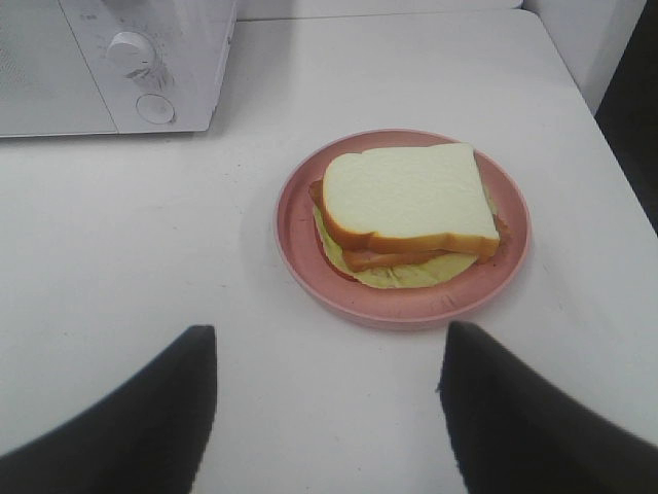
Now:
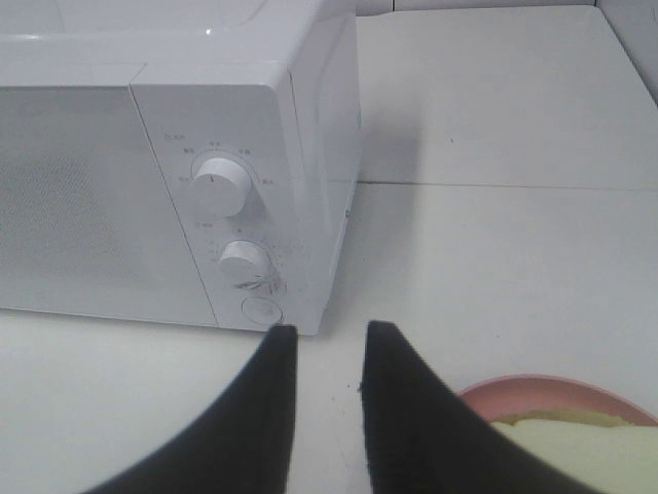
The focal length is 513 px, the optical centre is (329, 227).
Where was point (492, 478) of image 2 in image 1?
on the gripper
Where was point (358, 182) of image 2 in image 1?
[238, 20]
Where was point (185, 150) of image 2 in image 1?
out of view
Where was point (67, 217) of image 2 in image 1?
out of view
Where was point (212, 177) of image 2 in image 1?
out of view
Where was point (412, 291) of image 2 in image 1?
[290, 98]
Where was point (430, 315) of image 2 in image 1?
[305, 113]
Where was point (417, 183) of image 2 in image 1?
[293, 18]
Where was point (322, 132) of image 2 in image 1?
out of view
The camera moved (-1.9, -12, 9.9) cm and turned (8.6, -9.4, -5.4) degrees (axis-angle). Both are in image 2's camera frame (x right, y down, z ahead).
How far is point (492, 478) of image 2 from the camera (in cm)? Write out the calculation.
Match in image 1: it moves with the camera, so can't triangulate
Depth ≈ 6.2 cm
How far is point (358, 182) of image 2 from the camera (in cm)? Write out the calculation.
Match in image 1: (238, 20)
Lens distortion: small
Corrected for the turn = (238, 20) rotated by (-8.6, 9.4, 5.4) degrees = (340, 104)
Parallax in y = 104 - 182 = -78 px
Pixels from centre = 104 - 227 = -123 px
Depth = (focal length × move down - pixels from centre × move ahead) / parallax = (513 × (-12) - (-123) × 9.9) / (-78) = (-6156 - (-1217.7)) / (-78) = -4938.3 / (-78) = 63.3 cm
